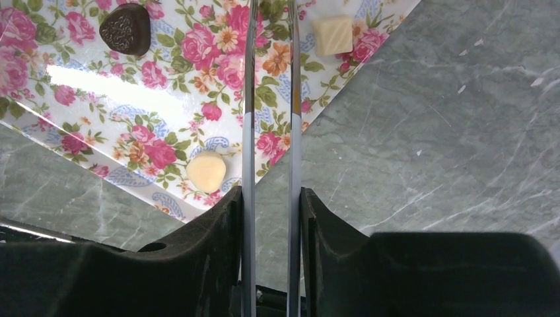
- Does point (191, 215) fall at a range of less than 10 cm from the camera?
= No.
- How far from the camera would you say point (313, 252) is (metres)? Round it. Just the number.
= 0.10
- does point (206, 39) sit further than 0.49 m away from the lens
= No.
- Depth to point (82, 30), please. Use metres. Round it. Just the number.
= 0.20
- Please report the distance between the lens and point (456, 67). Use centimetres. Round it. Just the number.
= 25
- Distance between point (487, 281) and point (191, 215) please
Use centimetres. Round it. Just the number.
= 26
